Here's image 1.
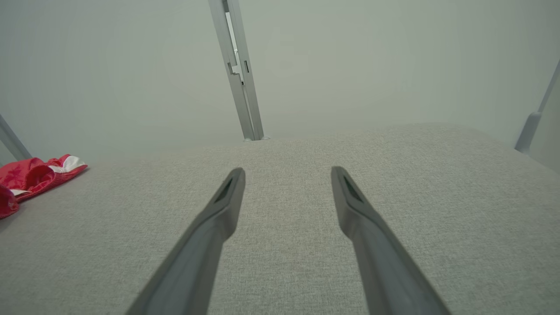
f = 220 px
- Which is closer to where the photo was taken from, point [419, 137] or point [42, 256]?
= point [42, 256]
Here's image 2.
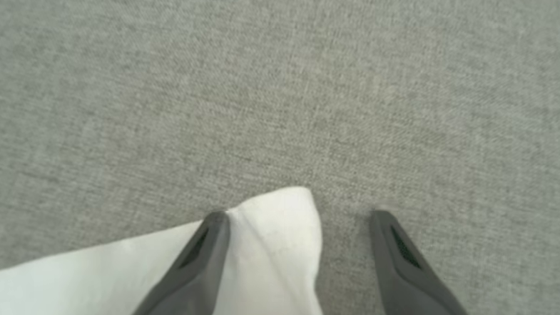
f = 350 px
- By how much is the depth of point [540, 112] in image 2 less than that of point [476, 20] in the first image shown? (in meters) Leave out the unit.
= 0.449
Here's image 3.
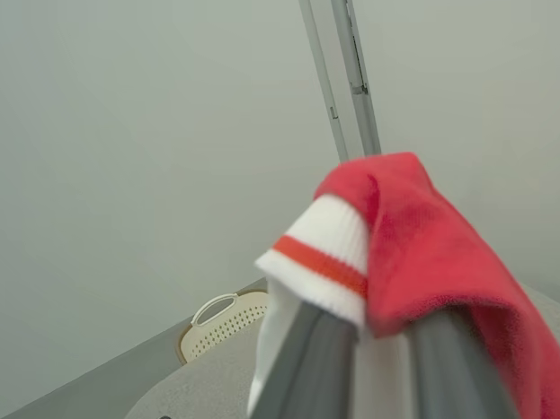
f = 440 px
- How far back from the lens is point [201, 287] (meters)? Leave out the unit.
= 0.982
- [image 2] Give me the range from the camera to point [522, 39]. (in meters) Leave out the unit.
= 0.127
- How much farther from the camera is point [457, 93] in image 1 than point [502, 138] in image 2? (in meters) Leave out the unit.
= 0.557
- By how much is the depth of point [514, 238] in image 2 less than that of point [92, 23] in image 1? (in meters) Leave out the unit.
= 0.519
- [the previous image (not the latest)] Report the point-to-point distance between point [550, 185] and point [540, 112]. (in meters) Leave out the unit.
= 0.025
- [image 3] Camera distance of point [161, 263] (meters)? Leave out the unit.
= 0.950
